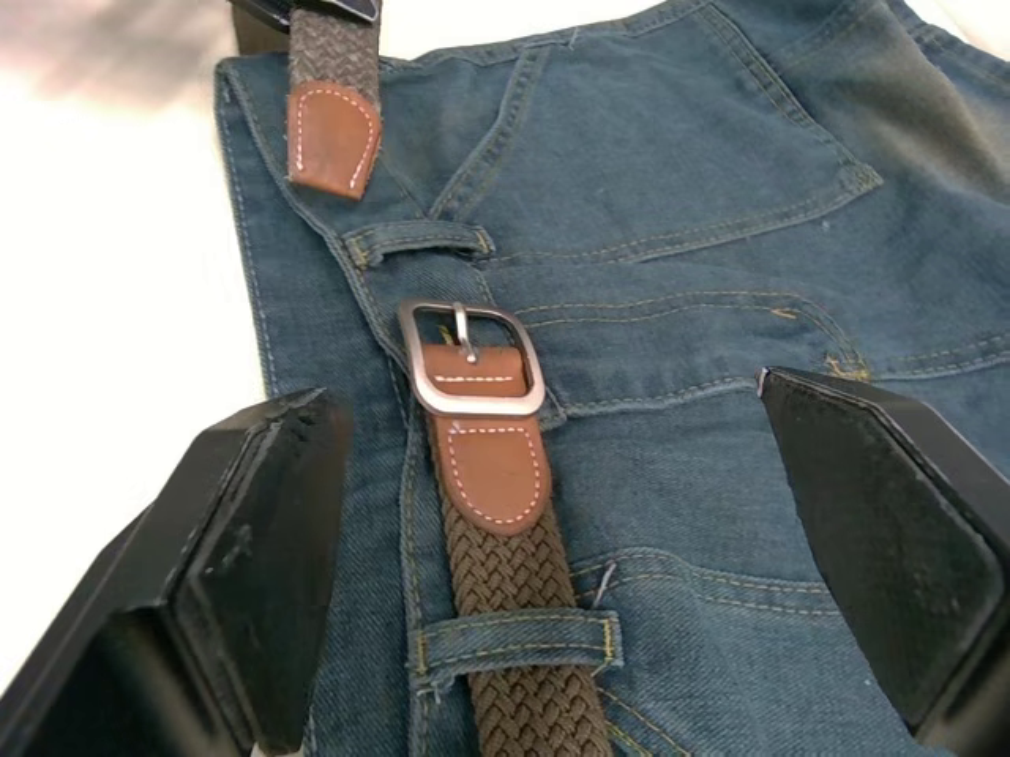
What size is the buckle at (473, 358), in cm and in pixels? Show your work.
Actual span ≈ 3.2 cm
Edge pixels: (409, 357), (537, 360)
Apparent span = √((537 - 409)² + (360 - 357)²) = 128 px
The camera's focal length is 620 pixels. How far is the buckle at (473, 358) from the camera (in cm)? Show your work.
Depth = focal length · actual span / apparent span = 620 · 3.2 / 128 = 15.5 cm
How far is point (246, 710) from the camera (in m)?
0.063
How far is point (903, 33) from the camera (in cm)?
27.2
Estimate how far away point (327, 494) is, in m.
0.086
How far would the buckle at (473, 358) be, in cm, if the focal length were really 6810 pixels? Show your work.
Depth = focal length · actual span / apparent span = 6810 · 3.2 / 128 = 170.2 cm
